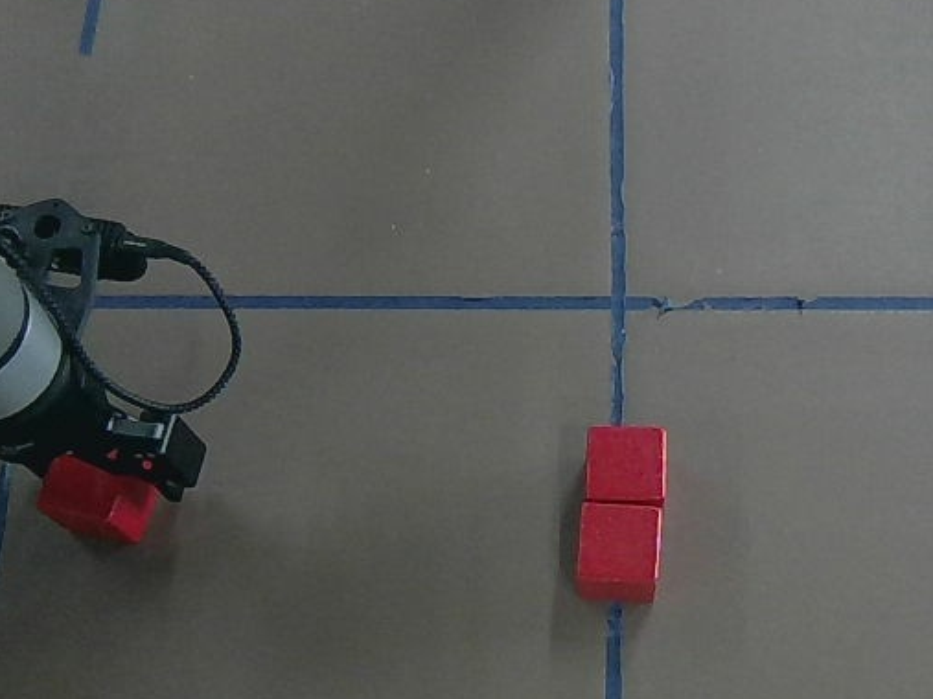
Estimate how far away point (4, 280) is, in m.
0.605
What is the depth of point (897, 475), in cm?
85.5
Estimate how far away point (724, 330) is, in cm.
89.3
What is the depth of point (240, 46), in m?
0.972
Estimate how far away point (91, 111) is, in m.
0.945
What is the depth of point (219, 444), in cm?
85.8
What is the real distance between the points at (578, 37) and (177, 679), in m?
0.546
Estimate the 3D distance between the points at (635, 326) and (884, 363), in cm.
17.3
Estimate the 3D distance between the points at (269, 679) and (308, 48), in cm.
48.0
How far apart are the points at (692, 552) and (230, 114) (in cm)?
47.4
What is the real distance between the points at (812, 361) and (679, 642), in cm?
21.7
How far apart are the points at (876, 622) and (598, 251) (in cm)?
32.3
